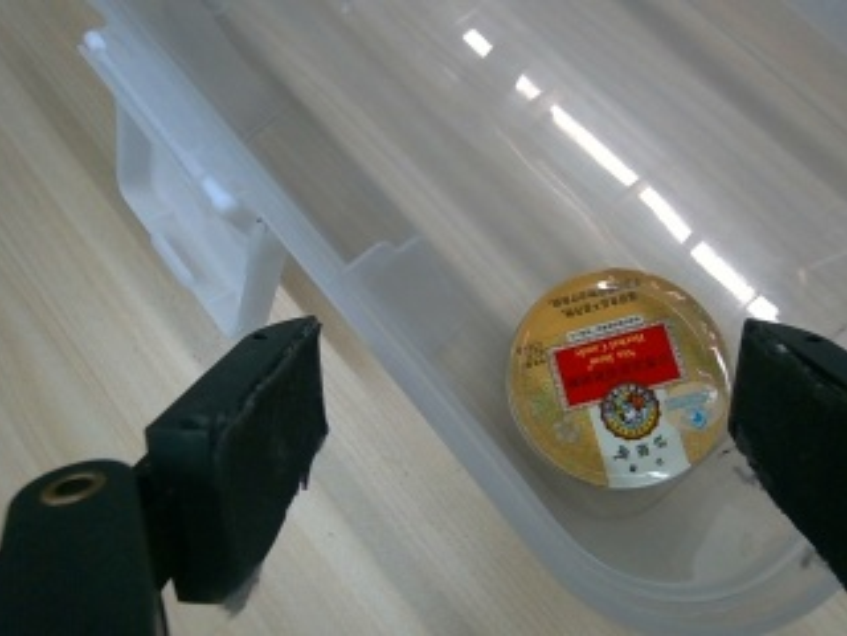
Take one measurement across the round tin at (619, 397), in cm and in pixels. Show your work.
Actual span ≈ 6.8 cm
Edges: (619, 268), (619, 486)
Span in pixels = 486 - 268 = 218 px
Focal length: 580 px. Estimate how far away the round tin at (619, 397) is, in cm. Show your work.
Depth = focal length × actual span / span in pixels = 580 × 6.8 / 218 = 18.1 cm
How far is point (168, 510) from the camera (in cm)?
6.6
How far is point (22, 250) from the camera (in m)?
0.235
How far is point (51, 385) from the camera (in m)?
0.221
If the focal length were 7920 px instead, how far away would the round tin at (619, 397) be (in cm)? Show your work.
Depth = focal length × actual span / span in pixels = 7920 × 6.8 / 218 = 247.0 cm
